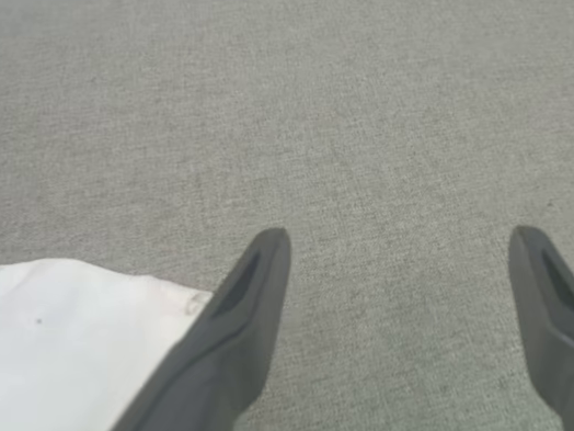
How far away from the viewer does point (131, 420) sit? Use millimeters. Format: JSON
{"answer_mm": 72}
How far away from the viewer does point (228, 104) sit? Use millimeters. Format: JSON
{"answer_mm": 256}
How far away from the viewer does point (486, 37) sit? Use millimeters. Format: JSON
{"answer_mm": 266}
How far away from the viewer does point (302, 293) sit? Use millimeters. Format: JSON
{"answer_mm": 197}
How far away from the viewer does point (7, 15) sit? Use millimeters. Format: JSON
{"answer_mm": 331}
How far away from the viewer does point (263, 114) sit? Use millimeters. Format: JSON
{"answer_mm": 250}
